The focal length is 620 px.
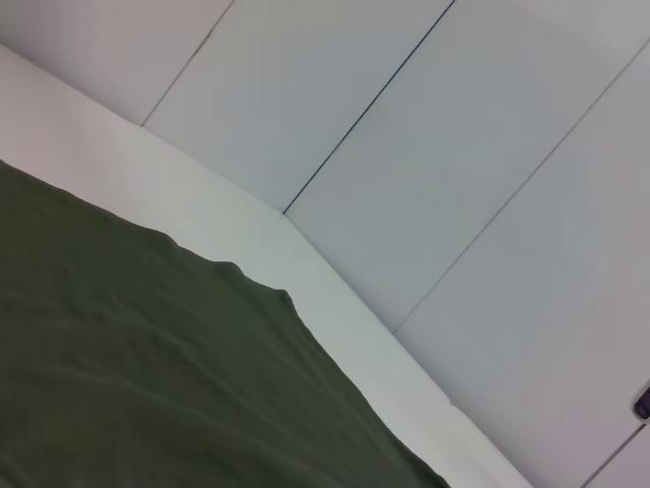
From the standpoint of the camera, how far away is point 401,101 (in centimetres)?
122.2

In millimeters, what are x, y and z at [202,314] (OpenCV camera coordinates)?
(-101, 58, 542)

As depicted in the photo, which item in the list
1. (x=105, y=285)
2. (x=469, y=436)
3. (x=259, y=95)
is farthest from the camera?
(x=259, y=95)

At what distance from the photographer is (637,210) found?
0.932m

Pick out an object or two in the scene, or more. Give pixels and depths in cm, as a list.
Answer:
- grey floor tiles (456, 153): 112.9 cm

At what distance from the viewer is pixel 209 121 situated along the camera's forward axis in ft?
3.607

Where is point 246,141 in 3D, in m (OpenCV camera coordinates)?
(-0.135, -0.201, 1.165)

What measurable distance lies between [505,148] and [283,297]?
1.791 feet

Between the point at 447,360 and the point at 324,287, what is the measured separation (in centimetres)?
24.0

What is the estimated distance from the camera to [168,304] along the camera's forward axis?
0.510 meters

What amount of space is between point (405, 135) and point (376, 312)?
0.348m

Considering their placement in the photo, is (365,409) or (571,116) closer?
(365,409)

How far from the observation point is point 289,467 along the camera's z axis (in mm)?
398

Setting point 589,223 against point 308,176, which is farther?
point 308,176

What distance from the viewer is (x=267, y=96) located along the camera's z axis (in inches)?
44.47

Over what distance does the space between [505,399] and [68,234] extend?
2.343ft

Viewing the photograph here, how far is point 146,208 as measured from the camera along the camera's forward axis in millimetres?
695

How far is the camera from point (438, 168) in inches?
44.95
